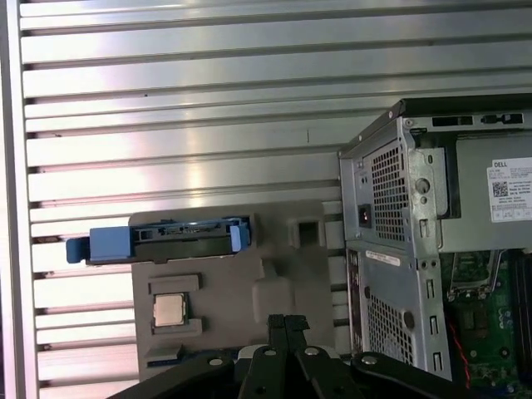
<question>Which sits closer to the camera, the small square chip or the disk, in this frame?
1. the disk 2. the small square chip</question>
<answer>1</answer>
<question>With the gripper opened to 5 centimetres, will the small square chip fit between the fingers?
1. Yes 2. No</question>
<answer>1</answer>
<question>Say how far the small square chip seen at (169, 311) is from the disk seen at (166, 241).
1. 35.9 centimetres 2. 16.5 centimetres 3. 7.6 centimetres</question>
<answer>2</answer>
